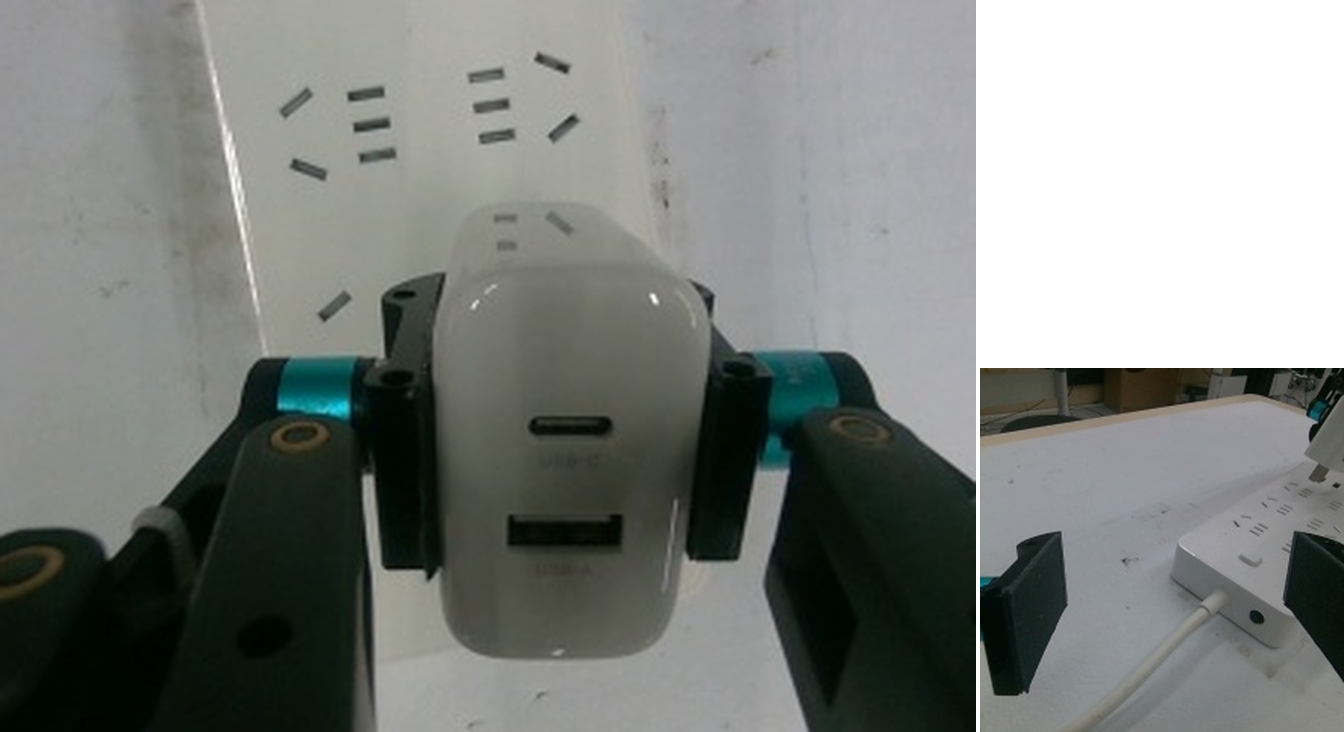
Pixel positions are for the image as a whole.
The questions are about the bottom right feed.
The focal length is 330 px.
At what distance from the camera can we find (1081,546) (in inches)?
9.77

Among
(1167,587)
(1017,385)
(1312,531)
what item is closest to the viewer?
(1167,587)

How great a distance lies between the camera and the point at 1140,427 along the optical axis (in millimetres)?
461

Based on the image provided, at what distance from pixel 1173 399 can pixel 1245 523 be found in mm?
2744

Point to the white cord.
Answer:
[1147, 672]

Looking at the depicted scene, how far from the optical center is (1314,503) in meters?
0.278

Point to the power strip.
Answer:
[1288, 553]

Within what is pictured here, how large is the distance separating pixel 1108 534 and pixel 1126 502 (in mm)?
52

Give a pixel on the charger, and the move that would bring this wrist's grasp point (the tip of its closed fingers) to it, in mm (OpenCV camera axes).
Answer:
(1343, 435), offset (131, -93, 138)

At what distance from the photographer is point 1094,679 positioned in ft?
0.551

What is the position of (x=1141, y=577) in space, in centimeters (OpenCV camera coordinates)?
(-1.4, 1.9, 22.9)

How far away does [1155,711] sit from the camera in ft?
0.522

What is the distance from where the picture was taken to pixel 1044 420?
1.033m

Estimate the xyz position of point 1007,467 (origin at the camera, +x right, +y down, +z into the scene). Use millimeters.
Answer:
(-159, -86, 333)

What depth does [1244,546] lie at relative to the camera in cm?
22.1

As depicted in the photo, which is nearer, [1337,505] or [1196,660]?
[1196,660]

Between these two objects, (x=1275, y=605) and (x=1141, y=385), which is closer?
(x=1275, y=605)

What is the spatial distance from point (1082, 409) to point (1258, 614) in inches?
102.27

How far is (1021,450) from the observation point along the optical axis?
1.198ft

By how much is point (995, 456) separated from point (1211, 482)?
9.21 inches
